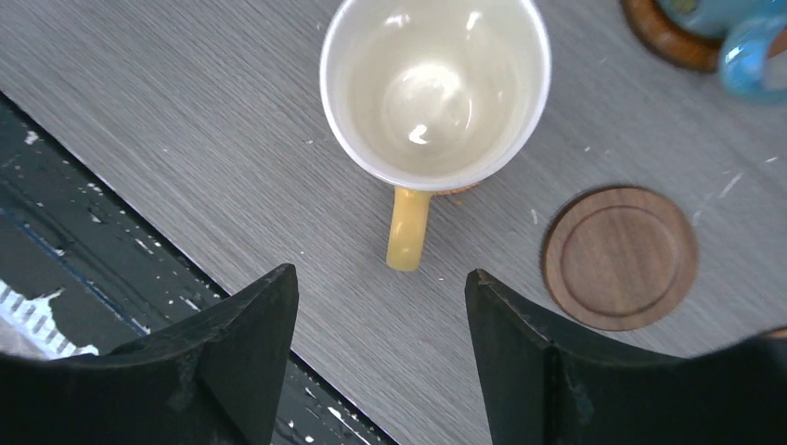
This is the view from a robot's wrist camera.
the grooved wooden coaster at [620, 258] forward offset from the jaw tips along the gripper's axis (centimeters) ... 5.8
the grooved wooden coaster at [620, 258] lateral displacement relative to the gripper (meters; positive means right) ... 0.144
